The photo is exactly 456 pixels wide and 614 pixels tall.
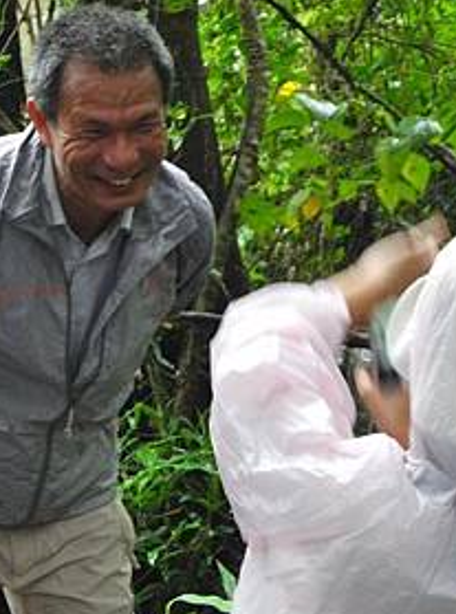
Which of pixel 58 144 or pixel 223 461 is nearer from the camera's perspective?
pixel 223 461

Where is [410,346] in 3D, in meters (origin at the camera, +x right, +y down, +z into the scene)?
(0.23, 0.05, 2.14)

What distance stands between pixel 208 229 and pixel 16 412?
517 millimetres

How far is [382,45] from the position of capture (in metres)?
5.87

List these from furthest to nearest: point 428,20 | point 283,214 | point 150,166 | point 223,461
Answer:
point 428,20 > point 283,214 > point 150,166 > point 223,461

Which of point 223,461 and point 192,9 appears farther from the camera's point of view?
point 192,9

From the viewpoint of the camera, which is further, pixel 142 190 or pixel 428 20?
pixel 428 20

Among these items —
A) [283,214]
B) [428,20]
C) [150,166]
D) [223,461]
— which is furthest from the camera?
[428,20]

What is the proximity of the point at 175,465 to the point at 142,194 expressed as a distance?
9.34ft

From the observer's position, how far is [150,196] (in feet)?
10.4

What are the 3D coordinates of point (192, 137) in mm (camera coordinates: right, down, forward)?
(-118, -567, 5830)

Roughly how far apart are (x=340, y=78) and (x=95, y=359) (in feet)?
9.28

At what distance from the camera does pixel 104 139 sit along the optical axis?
9.42 feet

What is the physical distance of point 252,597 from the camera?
7.08 feet

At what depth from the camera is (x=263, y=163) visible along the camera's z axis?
5.88 metres

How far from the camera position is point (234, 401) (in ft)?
7.17

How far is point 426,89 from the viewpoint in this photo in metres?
5.62

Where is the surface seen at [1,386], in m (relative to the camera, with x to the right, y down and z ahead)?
(-0.41, 0.14, 3.08)

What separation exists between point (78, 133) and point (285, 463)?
974 millimetres

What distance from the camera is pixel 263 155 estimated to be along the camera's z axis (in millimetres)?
5844

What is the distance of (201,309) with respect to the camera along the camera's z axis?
582cm

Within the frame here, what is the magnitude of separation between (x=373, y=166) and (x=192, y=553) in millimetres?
1507

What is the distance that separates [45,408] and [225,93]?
11.1 ft
